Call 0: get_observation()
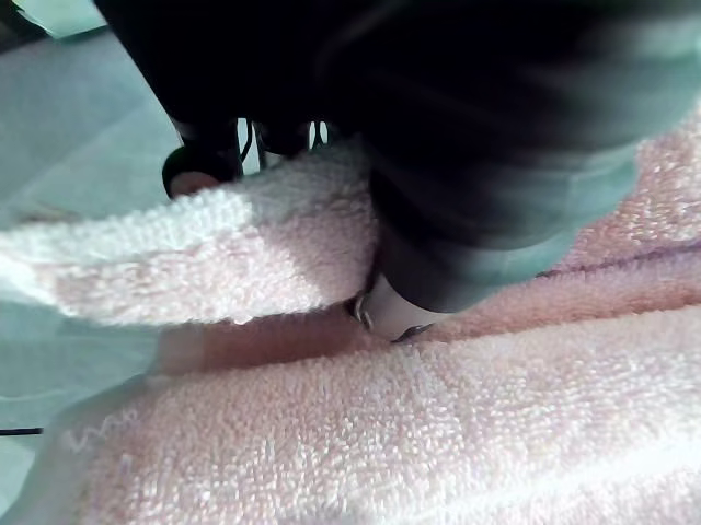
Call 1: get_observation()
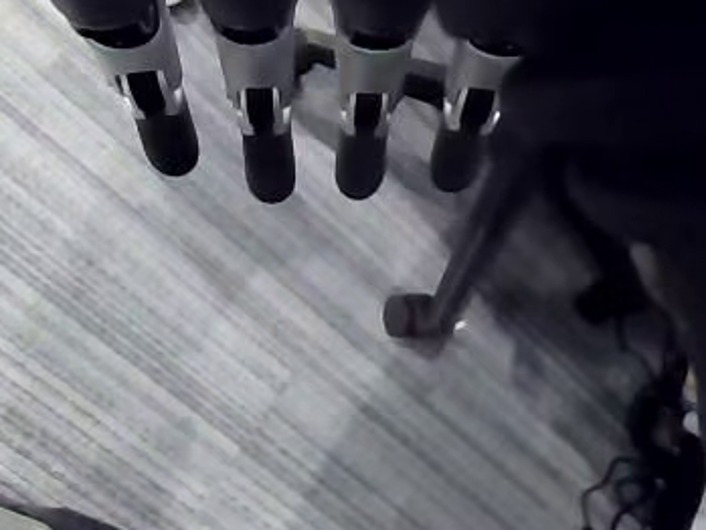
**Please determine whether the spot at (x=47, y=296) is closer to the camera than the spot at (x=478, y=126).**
no

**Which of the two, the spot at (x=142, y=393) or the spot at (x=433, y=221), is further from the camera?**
the spot at (x=433, y=221)

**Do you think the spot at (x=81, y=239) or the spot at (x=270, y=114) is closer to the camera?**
the spot at (x=270, y=114)

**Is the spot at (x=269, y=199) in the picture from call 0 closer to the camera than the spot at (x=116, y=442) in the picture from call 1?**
yes

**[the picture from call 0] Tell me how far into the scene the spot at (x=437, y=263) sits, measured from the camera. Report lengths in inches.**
~3.1 inches

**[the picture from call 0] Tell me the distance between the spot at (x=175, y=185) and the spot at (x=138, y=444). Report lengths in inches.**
~3.2 inches

